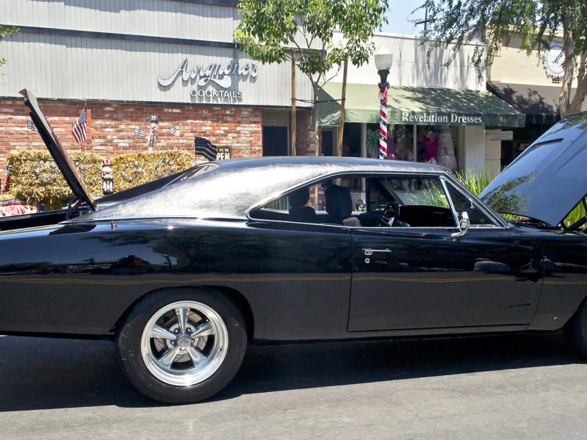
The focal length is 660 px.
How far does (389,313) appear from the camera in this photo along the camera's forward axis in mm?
4363

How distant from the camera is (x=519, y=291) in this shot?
460cm

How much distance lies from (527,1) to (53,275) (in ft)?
42.3

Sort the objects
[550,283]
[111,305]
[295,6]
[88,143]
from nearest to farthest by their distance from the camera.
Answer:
1. [111,305]
2. [550,283]
3. [295,6]
4. [88,143]

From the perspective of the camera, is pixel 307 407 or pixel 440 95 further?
pixel 440 95

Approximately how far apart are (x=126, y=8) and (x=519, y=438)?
588 inches

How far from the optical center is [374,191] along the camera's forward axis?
200 inches

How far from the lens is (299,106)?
17615 millimetres

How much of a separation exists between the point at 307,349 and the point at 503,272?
1.78 meters

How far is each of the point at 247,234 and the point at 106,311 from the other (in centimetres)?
93

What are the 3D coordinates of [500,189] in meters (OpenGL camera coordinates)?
(1.85, 0.27, -5.79)

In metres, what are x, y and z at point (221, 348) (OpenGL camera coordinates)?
(-0.45, -0.79, -4.13)

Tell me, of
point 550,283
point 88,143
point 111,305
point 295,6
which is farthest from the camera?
point 88,143

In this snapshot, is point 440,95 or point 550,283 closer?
point 550,283

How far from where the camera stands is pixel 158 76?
1641cm

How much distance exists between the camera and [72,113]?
52.3ft

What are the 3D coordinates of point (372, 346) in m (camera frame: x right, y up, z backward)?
(0.67, -1.07, -5.55)

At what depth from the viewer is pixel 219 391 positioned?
4.24 metres

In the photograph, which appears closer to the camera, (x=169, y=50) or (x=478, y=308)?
(x=478, y=308)

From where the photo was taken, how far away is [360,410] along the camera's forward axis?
159 inches

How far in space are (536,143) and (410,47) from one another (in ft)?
45.1

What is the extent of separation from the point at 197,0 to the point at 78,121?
4.21 m

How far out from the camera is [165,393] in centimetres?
406
